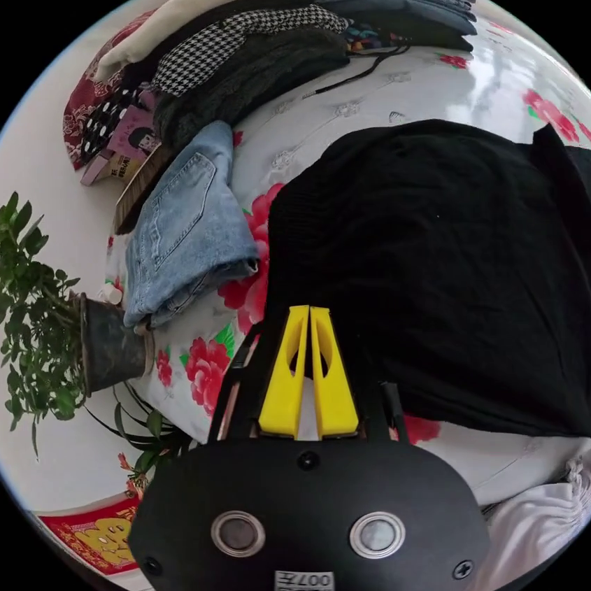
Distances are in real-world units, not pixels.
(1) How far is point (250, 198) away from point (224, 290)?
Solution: 13.6cm.
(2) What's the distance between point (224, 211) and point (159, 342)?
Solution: 36.3cm.
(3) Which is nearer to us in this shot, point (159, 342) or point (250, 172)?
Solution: Point (250, 172).
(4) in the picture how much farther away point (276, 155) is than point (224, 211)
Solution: 5.0cm.
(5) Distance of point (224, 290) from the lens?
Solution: 27.6cm.
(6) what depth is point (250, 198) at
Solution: 26.3cm.
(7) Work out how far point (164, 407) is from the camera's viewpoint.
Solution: 38.1cm.
